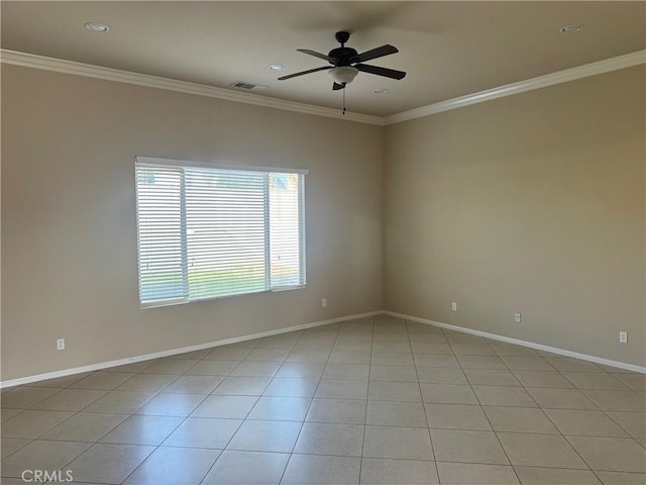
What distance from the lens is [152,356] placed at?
4.48m

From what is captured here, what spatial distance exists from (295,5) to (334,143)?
3044 mm

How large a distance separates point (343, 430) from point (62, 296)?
3.02m

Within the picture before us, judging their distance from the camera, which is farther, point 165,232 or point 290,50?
point 165,232

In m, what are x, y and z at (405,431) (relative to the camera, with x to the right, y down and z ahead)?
(0.59, 1.36, 2.90)

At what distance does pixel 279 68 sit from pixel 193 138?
1335 millimetres

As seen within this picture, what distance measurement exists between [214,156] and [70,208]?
5.32 ft

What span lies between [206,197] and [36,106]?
1.80 metres

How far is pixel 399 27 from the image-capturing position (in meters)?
3.22

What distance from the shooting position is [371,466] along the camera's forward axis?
2.50m

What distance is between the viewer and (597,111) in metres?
4.10

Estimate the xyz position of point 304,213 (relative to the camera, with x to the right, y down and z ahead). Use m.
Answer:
(-0.26, -0.40, 5.61)

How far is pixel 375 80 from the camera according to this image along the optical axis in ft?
14.6

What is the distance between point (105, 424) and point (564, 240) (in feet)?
15.4

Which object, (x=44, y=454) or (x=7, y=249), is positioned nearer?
(x=44, y=454)

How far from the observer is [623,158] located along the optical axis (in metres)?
3.96

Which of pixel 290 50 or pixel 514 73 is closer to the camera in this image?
pixel 290 50

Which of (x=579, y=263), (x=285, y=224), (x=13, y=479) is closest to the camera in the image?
(x=13, y=479)

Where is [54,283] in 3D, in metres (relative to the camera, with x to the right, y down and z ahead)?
(-2.61, 0.40, 3.92)

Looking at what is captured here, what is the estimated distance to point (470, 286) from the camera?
5.33 meters

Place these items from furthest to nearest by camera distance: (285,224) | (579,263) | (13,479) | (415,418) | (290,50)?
(285,224)
(579,263)
(290,50)
(415,418)
(13,479)

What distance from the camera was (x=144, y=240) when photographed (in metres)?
4.38

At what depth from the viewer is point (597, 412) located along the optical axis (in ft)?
10.3
